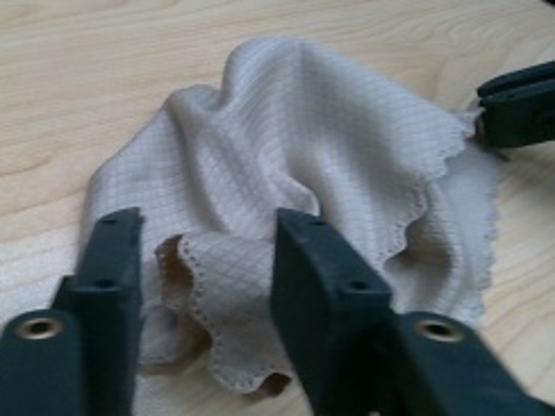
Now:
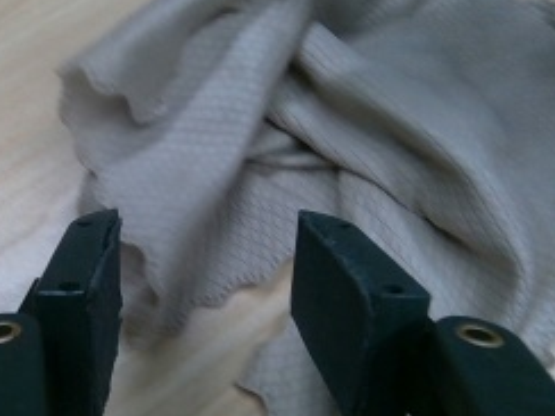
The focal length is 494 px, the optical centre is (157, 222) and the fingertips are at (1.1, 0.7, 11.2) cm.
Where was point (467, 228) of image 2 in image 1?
[408, 232]
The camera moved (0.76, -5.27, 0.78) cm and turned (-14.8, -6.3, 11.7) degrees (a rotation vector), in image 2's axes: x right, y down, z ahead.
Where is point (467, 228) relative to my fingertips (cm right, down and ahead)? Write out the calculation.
Match in image 1: (408, 232)
Lens distortion: small
With the camera's turn undone = (408, 232) rotated by (14.8, 6.3, -11.7) degrees = (476, 35)
Disparity in y = 35 − 228 = -193 px
Pixels from centre = 35 − 222 = -187 px
Depth = (focal length × move down − pixels from centre × move ahead) / disparity = (494 × (-5.27) − (-187) × 0.78) / (-193) = (-2603.38 − (-145.86)) / (-193) = -2457.52 / (-193) = 12.7 cm
Right of the camera = (x − centre x) × depth / focal length = (467 − 157) × 12.7 / 494 = 8.0 cm
Down from the camera = (y − centre y) × depth / focal length = (228 − 222) × 12.7 / 494 = 0.2 cm
From the fingertips = (right, down, depth) − fingertips = (8.0, 0.2, 12.7) − (1.1, 0.7, 11.2) = (6.9, -0.5, 1.5) cm
Between the fingers? no
